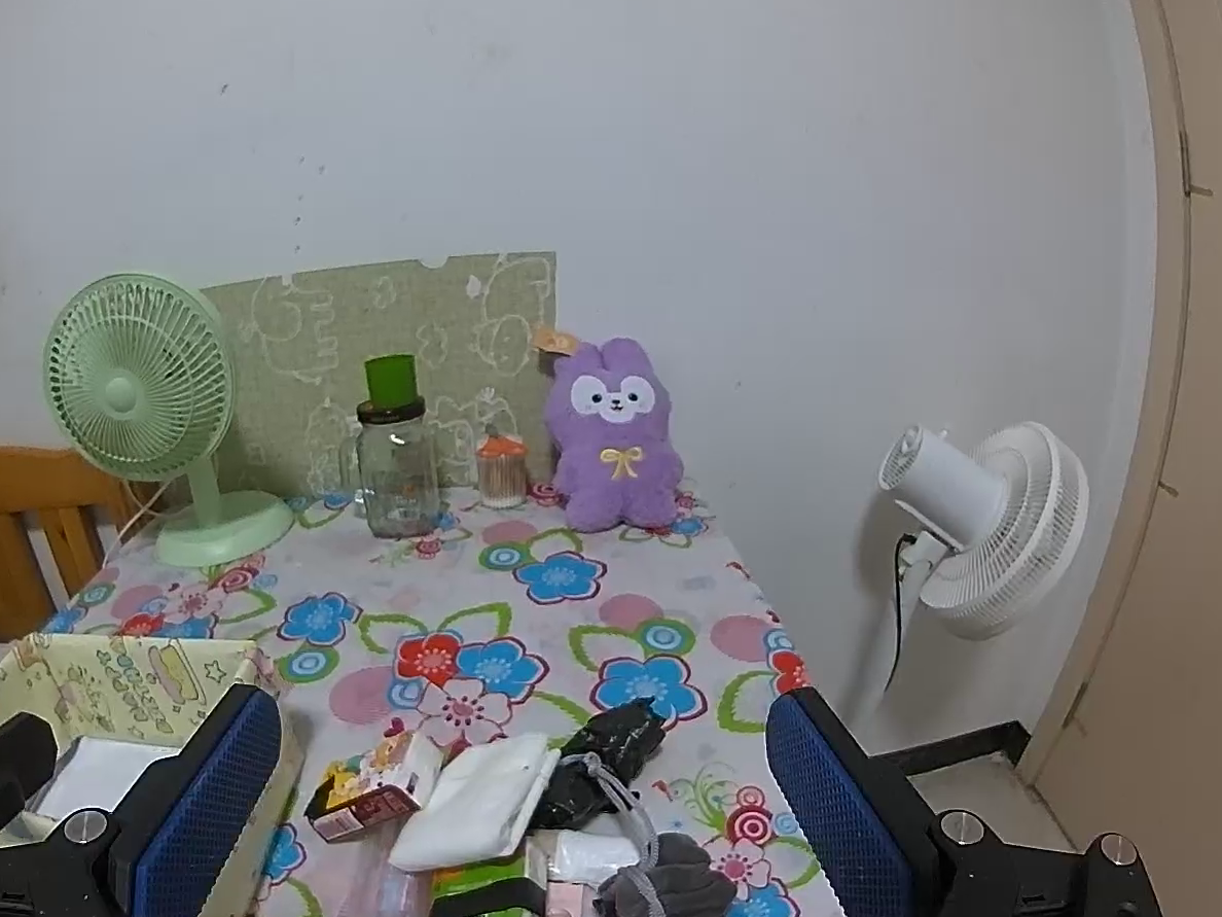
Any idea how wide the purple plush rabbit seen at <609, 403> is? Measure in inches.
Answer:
4.7 in
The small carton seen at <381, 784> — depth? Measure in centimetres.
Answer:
29.7 cm
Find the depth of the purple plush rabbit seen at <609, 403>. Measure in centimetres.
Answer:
66.0 cm
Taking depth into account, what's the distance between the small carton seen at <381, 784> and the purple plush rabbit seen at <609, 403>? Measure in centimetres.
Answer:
47.3 cm
